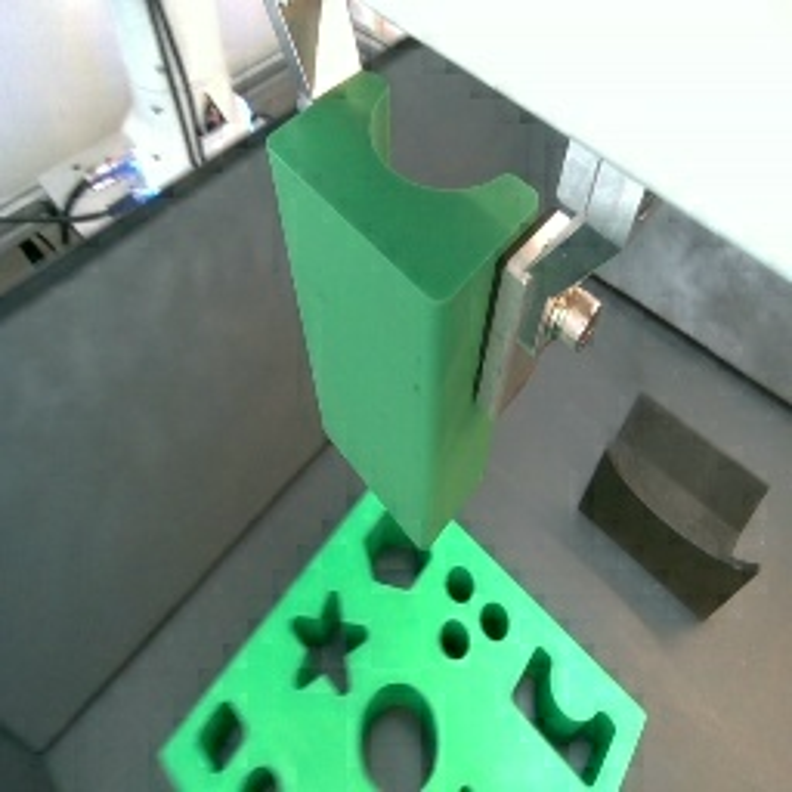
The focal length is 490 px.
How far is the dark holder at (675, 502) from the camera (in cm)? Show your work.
True size ≈ 11.2 cm
Edges: (641, 560), (722, 452)
Apparent size = √((722 - 641)² + (560 - 452)²) = 135 px
Depth = focal length × true size / apparent size = 490 × 11.2 / 135 = 40.7 cm
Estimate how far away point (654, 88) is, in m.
0.07
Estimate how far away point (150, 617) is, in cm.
39.1
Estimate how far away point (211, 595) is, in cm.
41.2
